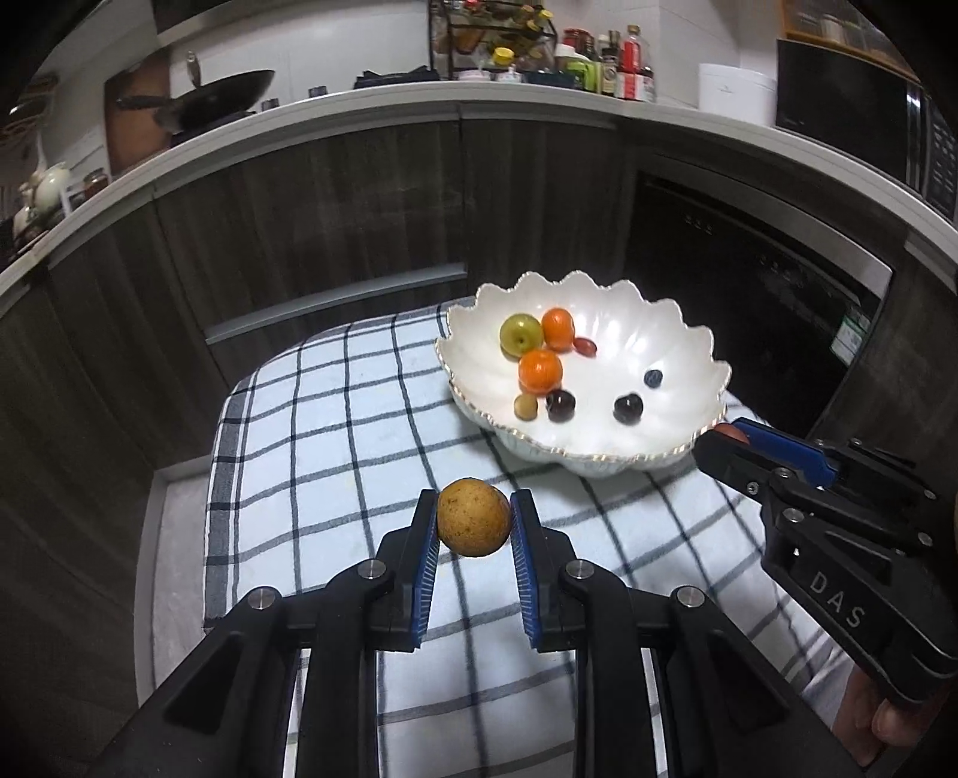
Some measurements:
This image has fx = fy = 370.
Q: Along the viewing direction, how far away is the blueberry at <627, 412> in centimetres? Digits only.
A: 32
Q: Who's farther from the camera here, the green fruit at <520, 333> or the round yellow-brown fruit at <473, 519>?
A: green fruit
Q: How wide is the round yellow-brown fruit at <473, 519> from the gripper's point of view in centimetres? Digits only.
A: 2
